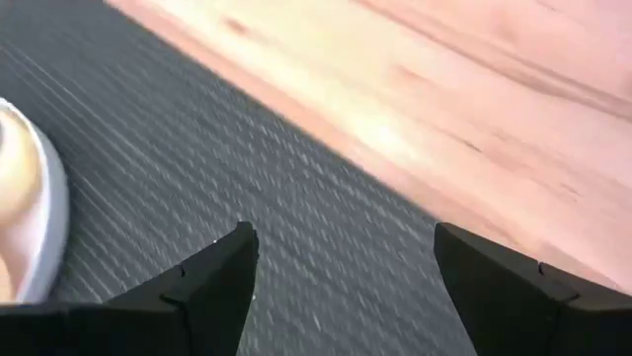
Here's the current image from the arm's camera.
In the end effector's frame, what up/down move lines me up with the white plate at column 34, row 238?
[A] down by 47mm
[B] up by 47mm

[A]

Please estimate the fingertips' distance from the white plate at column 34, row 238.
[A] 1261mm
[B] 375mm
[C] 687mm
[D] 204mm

[D]

